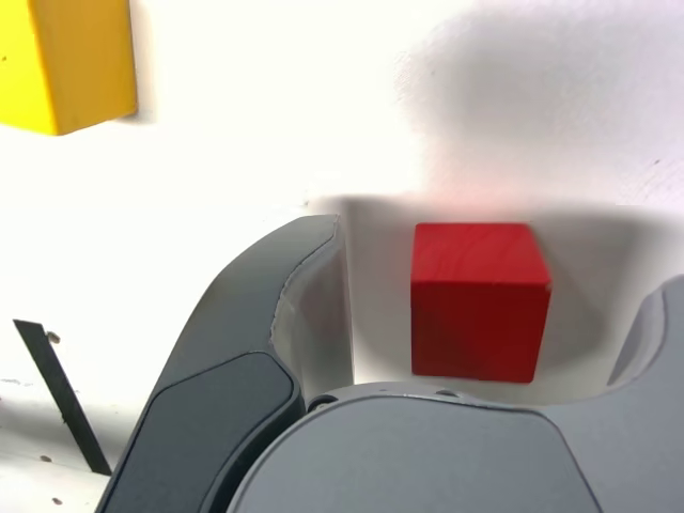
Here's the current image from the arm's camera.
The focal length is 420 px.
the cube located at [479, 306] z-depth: 12.4 centimeters
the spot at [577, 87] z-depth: 12.4 centimeters
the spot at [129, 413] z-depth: 26.6 centimeters
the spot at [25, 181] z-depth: 18.8 centimeters
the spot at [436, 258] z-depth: 13.4 centimeters
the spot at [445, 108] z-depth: 13.5 centimeters
